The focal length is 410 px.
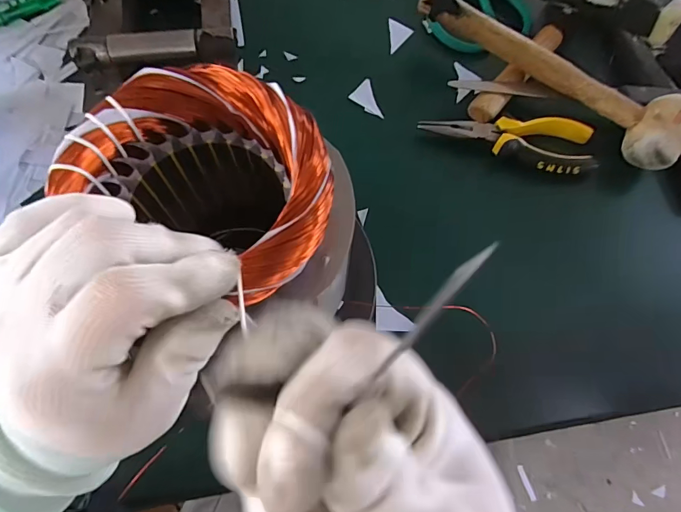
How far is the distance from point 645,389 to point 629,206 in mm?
172

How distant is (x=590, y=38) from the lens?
1.518 ft

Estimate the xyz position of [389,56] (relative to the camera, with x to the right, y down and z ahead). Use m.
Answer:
(0.049, -0.202, 0.428)

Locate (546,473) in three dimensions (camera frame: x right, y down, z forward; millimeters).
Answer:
(518, 550, 1004)

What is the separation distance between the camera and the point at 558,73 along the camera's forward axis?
378 mm

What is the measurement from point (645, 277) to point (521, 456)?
0.84m

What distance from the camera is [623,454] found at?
3.397 feet

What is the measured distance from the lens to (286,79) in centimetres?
41.6

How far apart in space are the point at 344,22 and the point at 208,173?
28.8cm

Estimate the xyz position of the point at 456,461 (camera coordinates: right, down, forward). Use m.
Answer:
(0.036, 0.064, 0.124)

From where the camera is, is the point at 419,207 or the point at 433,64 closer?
the point at 419,207

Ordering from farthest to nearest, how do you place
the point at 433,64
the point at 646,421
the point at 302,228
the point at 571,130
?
1. the point at 646,421
2. the point at 433,64
3. the point at 571,130
4. the point at 302,228

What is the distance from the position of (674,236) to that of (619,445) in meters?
0.94

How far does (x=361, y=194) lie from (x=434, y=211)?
0.07 metres

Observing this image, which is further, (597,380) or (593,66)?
(593,66)

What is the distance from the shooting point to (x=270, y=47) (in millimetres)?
428

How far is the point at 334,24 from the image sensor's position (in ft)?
1.46

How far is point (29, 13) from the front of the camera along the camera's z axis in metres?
0.43

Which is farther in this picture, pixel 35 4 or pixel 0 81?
pixel 35 4

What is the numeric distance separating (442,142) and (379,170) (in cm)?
6.2

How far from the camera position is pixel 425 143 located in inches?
14.87

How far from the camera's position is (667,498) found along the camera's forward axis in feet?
3.36

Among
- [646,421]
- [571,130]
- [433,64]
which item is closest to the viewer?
[571,130]
